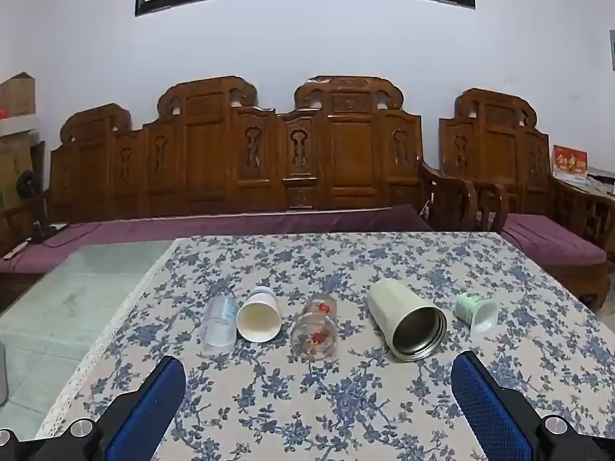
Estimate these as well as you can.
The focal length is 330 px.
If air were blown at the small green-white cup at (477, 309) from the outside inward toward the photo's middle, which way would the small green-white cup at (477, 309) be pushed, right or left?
left
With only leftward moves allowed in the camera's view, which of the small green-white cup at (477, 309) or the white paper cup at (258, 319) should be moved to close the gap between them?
the small green-white cup
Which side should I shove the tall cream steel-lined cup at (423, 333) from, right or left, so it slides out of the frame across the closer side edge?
left
